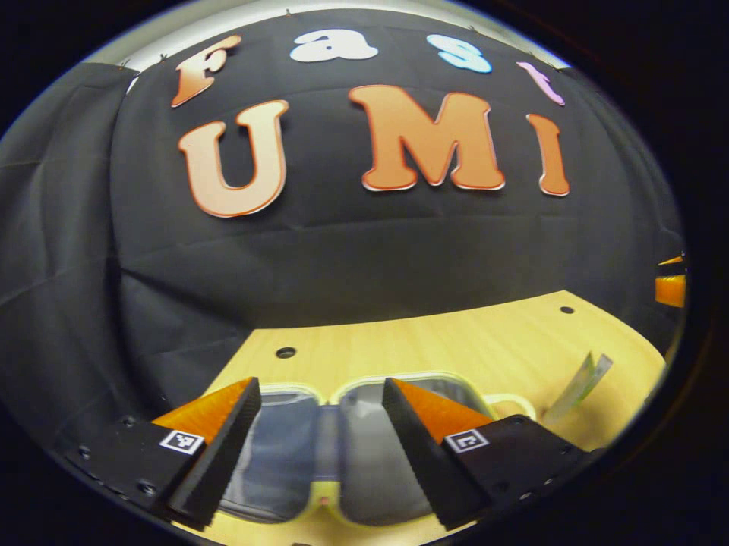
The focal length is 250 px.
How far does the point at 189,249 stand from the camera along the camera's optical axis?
53.8cm

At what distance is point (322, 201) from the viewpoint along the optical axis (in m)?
0.544

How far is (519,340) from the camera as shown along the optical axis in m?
0.529

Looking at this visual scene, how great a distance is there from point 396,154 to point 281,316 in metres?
0.589

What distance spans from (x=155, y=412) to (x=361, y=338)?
0.779 meters

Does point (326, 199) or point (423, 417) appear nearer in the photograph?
point (423, 417)

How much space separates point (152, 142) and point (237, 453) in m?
0.834

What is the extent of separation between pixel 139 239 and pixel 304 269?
21.26 inches

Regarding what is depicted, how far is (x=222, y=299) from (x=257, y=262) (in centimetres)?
18.2

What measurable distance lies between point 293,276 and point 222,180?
13.42 inches

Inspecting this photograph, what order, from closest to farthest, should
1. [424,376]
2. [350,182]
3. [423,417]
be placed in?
[423,417] < [424,376] < [350,182]

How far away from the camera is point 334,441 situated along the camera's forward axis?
259 millimetres

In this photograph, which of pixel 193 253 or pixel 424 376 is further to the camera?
pixel 193 253

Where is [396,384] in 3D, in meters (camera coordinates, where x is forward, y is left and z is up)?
(0.136, -0.022, -0.078)

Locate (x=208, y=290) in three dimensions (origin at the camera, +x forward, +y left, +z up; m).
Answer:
(0.595, 0.447, -0.058)

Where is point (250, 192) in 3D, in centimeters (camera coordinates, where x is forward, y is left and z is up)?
(50.2, 26.2, 22.1)

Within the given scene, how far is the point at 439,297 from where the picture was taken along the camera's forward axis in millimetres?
685

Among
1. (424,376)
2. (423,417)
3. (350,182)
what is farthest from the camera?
(350,182)

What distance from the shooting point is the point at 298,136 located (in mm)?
473

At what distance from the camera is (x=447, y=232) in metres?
0.607

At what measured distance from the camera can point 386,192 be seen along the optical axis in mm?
549

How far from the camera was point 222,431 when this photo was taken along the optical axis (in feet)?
0.221

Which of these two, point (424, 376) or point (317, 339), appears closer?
point (424, 376)
